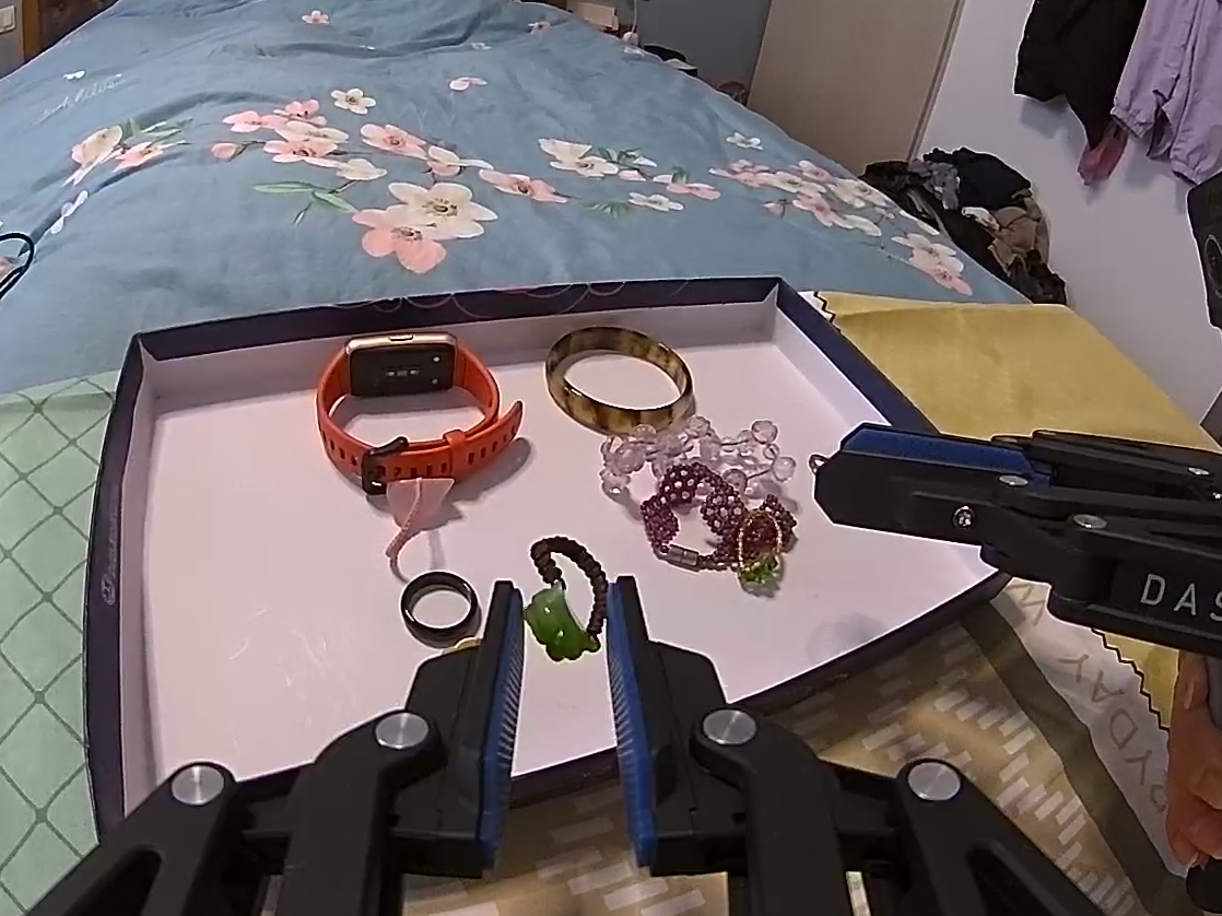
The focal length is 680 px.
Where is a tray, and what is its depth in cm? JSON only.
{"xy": [246, 630], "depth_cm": 17.2}
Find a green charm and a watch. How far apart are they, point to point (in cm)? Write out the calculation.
Green charm: at (550, 620), depth: about 12.7 cm
Watch: at (410, 363), depth: about 24.7 cm
Difference in the image plane: about 8.2 cm
Depth difference = 24.7 - 12.7 = 12.0 cm
Straight-line distance = sqrt(difference in the image plane^2 + depth difference^2) = sqrt(8.2^2 + 12.0^2) = 14.5 cm
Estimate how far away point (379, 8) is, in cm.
138.3
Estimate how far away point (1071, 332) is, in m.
0.44
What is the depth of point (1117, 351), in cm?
43.5
